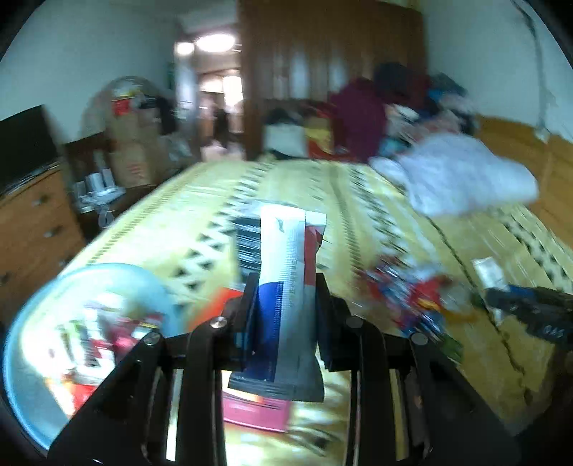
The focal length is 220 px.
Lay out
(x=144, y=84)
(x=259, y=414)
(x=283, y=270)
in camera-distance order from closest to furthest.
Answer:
(x=283, y=270)
(x=259, y=414)
(x=144, y=84)

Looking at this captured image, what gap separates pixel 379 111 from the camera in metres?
1.425

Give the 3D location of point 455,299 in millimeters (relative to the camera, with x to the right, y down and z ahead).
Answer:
(364, 152, 341)

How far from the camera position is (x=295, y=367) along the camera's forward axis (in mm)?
73

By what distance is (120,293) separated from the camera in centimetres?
28.8

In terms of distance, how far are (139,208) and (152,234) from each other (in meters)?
0.262

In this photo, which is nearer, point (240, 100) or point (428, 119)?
point (428, 119)

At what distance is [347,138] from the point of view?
5.084 feet

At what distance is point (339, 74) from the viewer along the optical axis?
166.6cm

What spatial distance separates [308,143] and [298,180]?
0.888 m

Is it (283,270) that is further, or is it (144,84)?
(144,84)

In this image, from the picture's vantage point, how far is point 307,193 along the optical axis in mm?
888

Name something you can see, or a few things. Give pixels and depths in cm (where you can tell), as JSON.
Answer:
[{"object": "open doorway", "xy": [215, 108]}, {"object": "wooden wardrobe", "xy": [322, 72], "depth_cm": 167.7}, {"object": "round blue bowl", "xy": [32, 351]}, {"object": "pink box", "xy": [256, 412], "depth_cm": 21.1}]

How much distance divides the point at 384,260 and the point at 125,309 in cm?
57.0

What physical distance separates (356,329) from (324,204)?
2.439ft

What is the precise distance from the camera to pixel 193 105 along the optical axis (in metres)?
2.197

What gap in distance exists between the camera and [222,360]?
65 millimetres

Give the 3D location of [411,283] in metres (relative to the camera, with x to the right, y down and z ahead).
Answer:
(0.279, 0.122, 0.411)
